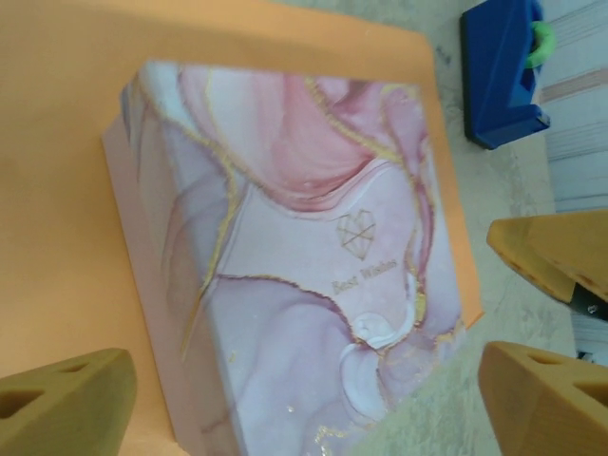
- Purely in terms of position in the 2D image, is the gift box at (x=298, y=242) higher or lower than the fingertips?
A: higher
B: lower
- A
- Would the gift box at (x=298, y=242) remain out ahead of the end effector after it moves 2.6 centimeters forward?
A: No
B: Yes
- B
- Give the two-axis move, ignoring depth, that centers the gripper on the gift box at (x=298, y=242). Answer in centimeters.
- left 0.2 centimeters, up 0.6 centimeters
